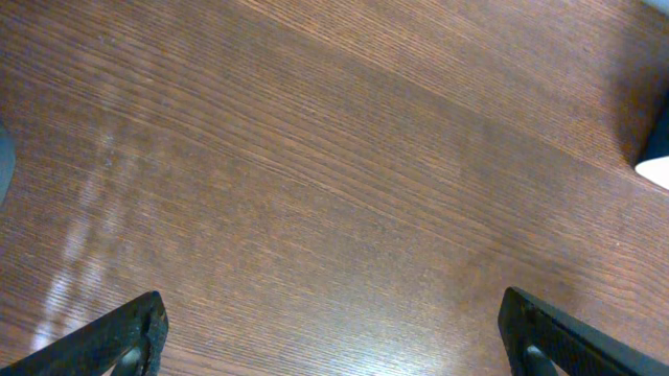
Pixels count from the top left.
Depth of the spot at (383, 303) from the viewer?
Maybe 26.4 centimeters.
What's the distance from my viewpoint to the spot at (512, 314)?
About 8.9 centimeters from the camera.
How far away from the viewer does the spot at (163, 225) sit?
24.0 centimeters or so.
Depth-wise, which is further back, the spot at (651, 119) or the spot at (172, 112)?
That's the spot at (651, 119).
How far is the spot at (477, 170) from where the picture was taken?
I'd say 27.3 centimeters.
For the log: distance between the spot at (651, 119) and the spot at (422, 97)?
I get 21.2 centimeters.
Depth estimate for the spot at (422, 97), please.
Somewhere near 26.6 centimeters.
